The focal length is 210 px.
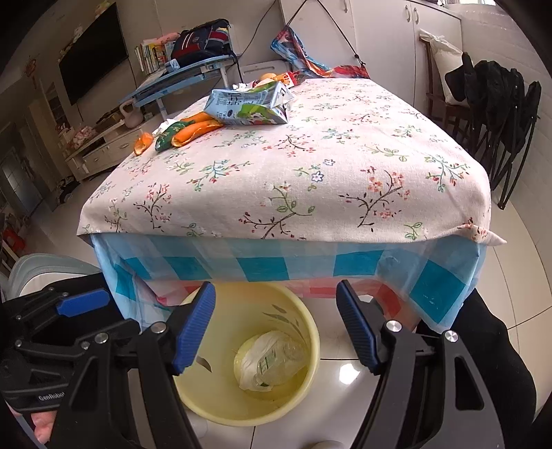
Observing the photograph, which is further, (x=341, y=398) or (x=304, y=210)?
(x=341, y=398)

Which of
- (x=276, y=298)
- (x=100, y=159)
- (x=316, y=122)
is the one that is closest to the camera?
(x=316, y=122)

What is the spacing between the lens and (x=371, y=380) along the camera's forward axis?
356 millimetres

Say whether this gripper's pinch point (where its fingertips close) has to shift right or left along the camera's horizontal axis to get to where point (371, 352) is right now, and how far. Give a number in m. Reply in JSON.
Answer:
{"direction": "right", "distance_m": 0.033}

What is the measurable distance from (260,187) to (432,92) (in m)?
1.497

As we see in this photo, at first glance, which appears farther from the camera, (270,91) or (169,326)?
(270,91)

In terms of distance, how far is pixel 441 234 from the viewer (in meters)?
0.138

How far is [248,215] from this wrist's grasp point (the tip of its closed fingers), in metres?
0.068

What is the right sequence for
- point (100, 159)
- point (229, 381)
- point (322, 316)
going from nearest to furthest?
point (229, 381), point (322, 316), point (100, 159)

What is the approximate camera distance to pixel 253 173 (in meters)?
0.163

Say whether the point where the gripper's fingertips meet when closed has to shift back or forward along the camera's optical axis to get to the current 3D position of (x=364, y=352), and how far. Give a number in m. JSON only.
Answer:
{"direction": "back", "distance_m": 0.062}

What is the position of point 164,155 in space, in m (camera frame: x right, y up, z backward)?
(-0.154, 0.104, -0.250)

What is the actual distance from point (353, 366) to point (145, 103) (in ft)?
5.552

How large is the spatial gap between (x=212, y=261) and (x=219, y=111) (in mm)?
205

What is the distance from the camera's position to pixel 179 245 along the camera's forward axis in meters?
0.234

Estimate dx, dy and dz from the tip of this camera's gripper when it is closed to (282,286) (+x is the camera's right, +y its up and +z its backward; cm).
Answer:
(0.8, -3.9, -15.8)

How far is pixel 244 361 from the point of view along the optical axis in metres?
0.420

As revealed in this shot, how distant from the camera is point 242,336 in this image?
0.444 m

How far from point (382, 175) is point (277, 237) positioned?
0.324 ft

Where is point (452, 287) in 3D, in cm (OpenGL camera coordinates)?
(18.8, -6.0, -16.2)

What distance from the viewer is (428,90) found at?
877 mm

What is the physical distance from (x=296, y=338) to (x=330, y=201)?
1.142 feet

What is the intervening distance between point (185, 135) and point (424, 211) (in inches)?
11.51

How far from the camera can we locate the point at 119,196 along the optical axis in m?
0.197

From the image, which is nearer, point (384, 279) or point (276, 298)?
point (384, 279)

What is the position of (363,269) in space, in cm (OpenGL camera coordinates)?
(10.7, -4.6, -24.2)

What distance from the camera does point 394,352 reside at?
0.183ft
